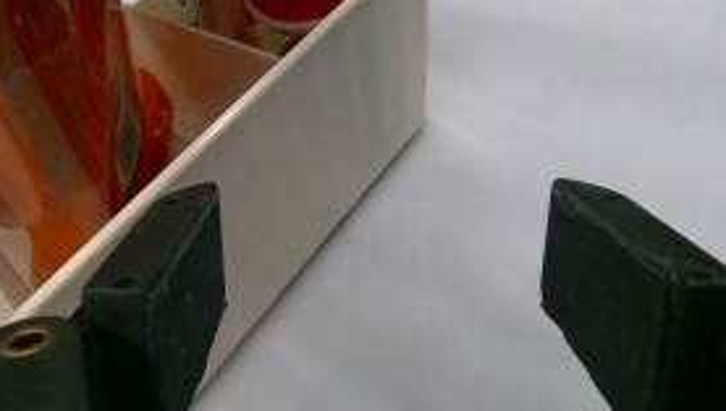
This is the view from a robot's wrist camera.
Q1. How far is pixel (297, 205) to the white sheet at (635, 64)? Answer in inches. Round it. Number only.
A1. 7

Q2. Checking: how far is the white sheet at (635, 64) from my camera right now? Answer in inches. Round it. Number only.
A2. 10

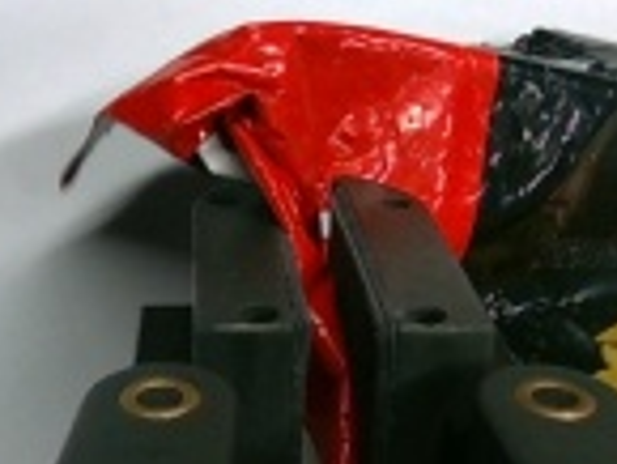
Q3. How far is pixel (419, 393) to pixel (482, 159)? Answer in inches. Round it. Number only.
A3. 2

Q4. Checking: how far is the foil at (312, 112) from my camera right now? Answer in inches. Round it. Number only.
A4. 4

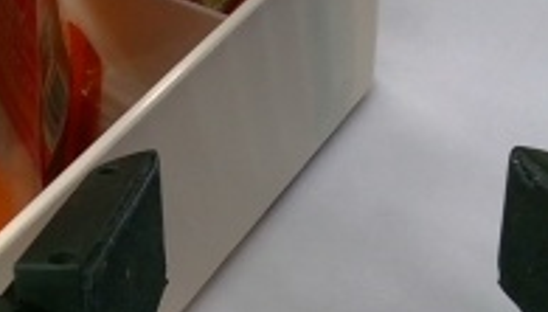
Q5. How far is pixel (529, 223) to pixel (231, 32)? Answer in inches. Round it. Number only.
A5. 3

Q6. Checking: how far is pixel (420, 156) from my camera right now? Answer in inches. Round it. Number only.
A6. 9

